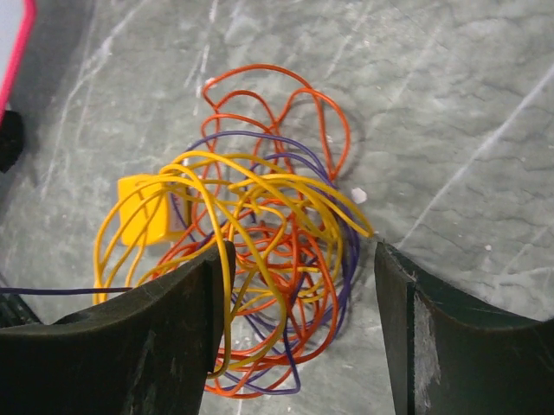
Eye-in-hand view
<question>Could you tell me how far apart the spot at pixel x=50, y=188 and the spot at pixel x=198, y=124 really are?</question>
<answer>That's roughly 0.21 metres.</answer>
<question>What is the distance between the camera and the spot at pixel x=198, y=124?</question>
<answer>I'd say 0.23 metres.</answer>
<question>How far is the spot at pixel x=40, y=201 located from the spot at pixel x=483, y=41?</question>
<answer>Estimated: 0.39 metres.</answer>
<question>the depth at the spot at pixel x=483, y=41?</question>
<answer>I'd say 0.12 metres.</answer>
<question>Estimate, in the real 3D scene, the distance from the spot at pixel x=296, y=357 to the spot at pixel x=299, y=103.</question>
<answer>My estimate is 0.12 metres.</answer>
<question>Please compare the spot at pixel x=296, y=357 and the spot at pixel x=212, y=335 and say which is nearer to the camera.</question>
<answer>The spot at pixel x=212, y=335 is in front.</answer>
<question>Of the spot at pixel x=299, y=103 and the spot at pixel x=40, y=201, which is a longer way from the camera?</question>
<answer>Looks like the spot at pixel x=40, y=201.</answer>
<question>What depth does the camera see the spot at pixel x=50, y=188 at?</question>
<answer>Around 0.36 metres.</answer>
